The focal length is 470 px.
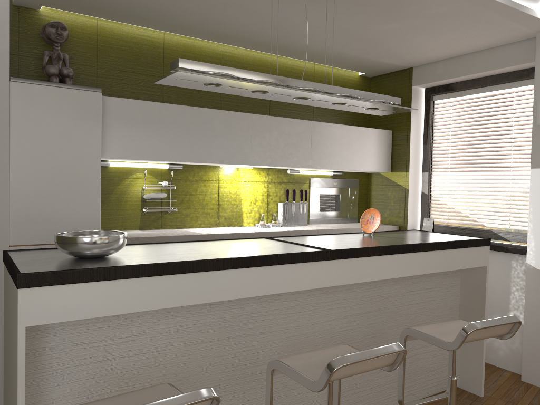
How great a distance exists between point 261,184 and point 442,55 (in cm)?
200

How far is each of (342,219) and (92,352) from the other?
3.32 meters

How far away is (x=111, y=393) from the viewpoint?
208cm

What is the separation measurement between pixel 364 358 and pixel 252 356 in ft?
2.97

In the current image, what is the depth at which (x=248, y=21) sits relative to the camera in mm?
3437

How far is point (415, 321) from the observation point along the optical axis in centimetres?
320

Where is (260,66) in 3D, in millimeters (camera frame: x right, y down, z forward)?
(-85, -1257, 4312)

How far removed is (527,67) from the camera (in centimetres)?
383

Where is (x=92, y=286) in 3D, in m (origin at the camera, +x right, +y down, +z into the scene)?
(-0.69, 0.33, 1.82)

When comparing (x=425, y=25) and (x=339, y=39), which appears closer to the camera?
(x=425, y=25)

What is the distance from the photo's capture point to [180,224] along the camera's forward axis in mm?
3944

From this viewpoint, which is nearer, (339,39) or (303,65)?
(339,39)

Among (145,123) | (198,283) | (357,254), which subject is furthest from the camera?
(145,123)

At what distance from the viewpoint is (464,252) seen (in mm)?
3136

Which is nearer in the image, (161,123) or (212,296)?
(212,296)

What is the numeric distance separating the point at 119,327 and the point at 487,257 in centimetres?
250

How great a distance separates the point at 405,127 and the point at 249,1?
230cm

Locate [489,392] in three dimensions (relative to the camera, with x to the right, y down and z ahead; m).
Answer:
(1.60, 1.38, 3.41)

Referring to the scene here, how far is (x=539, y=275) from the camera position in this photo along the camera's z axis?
352 cm

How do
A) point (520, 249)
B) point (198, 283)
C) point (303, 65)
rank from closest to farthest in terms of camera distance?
point (198, 283)
point (520, 249)
point (303, 65)

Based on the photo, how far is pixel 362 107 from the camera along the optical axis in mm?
3000

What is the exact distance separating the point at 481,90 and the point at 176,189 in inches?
112

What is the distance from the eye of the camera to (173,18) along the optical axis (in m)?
3.40
